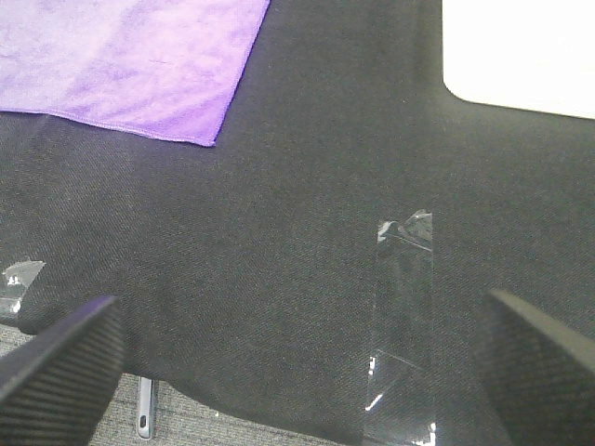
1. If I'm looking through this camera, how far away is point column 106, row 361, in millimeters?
109
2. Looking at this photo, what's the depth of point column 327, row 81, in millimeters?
475
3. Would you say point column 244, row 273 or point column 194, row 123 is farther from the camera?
point column 194, row 123
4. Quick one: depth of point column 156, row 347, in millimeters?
328
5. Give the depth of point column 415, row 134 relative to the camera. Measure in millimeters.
441
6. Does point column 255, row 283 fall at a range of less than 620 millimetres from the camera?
Yep
